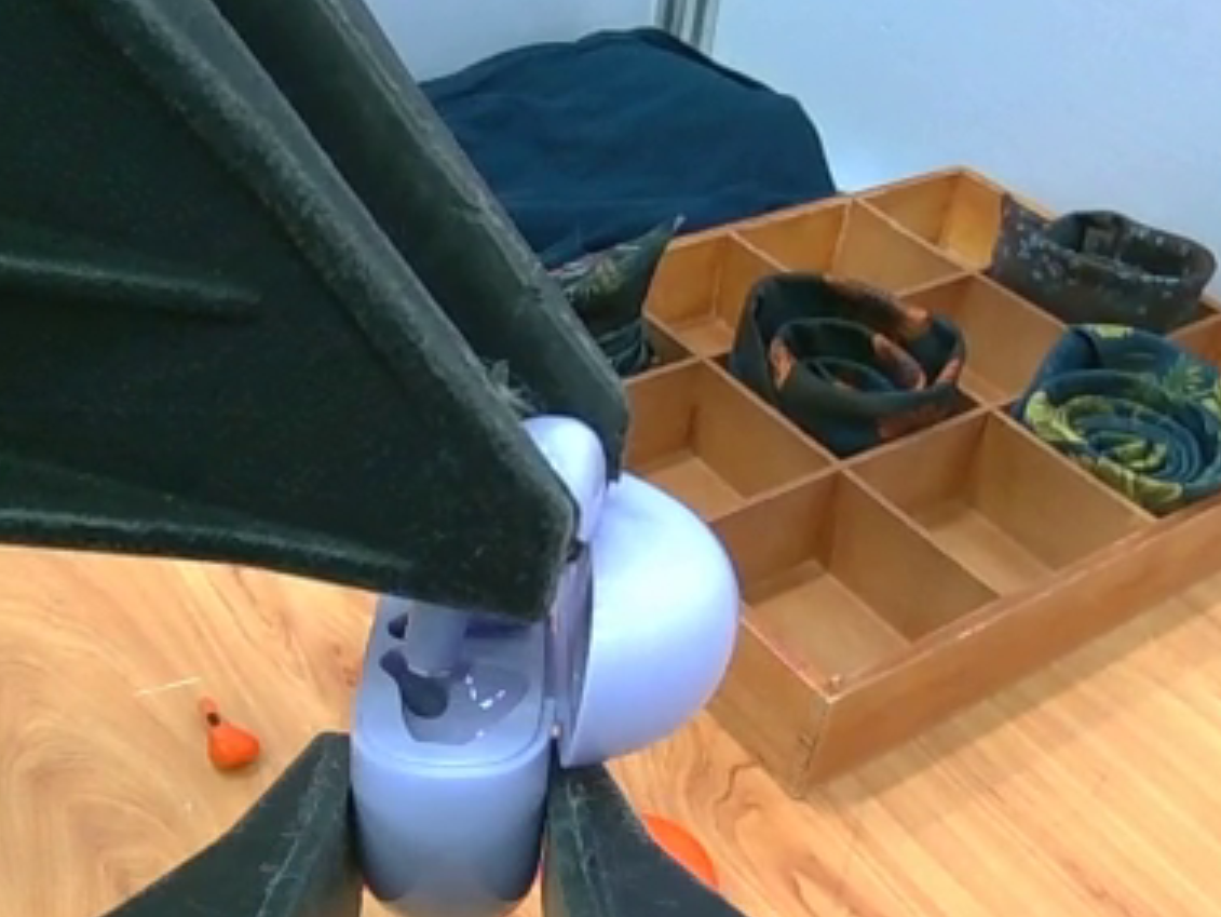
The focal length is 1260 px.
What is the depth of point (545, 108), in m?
0.756
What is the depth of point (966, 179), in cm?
67.8
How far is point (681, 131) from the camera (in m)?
0.730
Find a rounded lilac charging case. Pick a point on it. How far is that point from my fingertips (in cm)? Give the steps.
Where the fingertips would meet: at (454, 770), depth: about 14.9 cm
Rounded lilac charging case: at (471, 708), depth: about 12.2 cm
Ahead = object depth - fingertip depth = 12.2 - 14.9 = -2.7 cm
Right of the fingertips: about 0.3 cm
Down from the fingertips: about -0.9 cm
Straight-line distance = sqrt(ahead^2 + right^2 + down^2) = sqrt((-2.7)^2 + 0.3^2 + (-0.9)^2) = 2.9 cm
